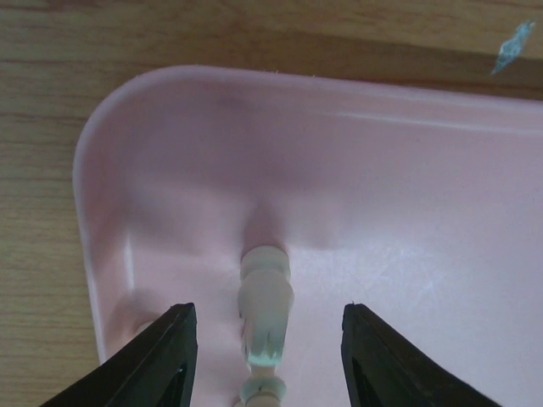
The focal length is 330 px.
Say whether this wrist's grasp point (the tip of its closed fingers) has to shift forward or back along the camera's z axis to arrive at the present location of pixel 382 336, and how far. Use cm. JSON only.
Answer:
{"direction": "back", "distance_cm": 2.5}

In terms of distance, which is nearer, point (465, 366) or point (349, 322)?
point (349, 322)

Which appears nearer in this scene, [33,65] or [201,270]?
[33,65]

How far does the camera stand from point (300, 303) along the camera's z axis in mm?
121

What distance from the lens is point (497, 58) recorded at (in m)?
0.091

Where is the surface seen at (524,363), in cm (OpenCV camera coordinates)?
(10.5, 6.5, 13.4)

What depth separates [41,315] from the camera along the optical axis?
12.4 cm

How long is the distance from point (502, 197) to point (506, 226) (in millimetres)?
11

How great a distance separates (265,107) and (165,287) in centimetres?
7.1

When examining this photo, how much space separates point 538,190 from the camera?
0.104 metres

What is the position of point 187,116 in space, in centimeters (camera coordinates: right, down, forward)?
(-2.3, -2.5, 9.4)

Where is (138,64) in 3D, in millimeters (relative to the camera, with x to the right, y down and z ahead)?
(-36, -39, 90)

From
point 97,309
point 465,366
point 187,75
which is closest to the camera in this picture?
point 187,75

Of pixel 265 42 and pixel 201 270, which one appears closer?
pixel 265 42

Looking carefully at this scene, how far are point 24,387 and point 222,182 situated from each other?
0.128 m

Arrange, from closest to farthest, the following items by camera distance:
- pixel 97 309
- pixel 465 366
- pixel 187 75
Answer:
pixel 187 75 < pixel 97 309 < pixel 465 366

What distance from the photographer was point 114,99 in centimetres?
8.3

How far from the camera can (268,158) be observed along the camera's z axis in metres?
0.099

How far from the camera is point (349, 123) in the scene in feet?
0.312

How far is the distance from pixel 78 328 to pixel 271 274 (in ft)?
0.273

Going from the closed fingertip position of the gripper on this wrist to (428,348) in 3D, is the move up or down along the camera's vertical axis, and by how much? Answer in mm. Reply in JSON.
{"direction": "down", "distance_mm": 22}

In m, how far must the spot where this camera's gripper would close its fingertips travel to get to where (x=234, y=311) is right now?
0.030

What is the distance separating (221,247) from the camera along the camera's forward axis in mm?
111

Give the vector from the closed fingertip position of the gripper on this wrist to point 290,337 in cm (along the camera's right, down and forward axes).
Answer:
(0.8, 1.7, 3.2)

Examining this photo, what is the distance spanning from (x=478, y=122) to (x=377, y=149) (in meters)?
0.029

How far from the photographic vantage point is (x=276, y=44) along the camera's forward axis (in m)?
0.089

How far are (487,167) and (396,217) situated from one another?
0.101 feet
